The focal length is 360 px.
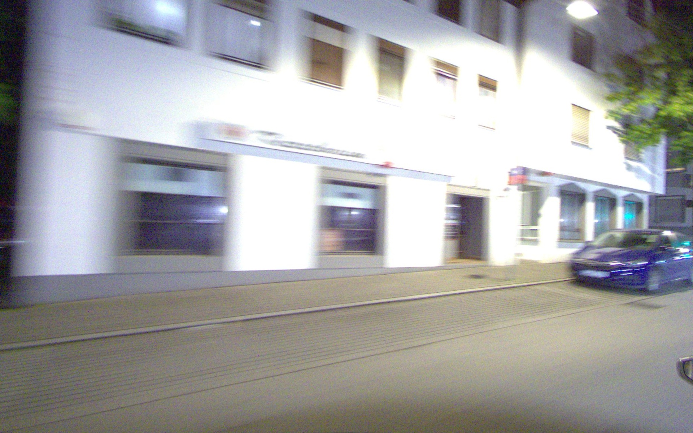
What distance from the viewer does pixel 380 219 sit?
9418 millimetres

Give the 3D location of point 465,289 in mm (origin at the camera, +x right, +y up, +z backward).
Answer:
(2548, -1491, -7801)

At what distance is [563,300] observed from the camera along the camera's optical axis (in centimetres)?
706

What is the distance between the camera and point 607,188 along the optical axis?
1545 centimetres

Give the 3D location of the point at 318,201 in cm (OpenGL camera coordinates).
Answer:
(-73, 41, -842)

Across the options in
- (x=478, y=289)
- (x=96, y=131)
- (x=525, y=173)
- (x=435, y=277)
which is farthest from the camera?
(x=525, y=173)

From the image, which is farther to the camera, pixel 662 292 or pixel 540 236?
pixel 540 236

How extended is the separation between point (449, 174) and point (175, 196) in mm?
7409

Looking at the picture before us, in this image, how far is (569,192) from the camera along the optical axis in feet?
46.6

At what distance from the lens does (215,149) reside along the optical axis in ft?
23.8

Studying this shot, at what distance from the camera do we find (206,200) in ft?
24.6

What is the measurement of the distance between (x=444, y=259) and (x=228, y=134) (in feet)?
22.4

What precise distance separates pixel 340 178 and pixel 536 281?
5.58 m

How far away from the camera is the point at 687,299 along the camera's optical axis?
7.28 metres

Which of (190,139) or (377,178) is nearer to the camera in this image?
(190,139)

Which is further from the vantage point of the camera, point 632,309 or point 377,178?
point 377,178

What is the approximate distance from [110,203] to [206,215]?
173 cm

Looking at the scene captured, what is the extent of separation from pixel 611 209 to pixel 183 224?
56.1ft

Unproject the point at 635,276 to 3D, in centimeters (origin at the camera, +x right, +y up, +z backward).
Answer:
(655, -127, -813)

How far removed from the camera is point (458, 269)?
10066 millimetres

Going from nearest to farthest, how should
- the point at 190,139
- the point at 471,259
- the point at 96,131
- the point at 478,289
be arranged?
the point at 96,131, the point at 190,139, the point at 478,289, the point at 471,259

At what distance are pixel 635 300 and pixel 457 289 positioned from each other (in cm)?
357

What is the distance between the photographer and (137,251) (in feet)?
22.1
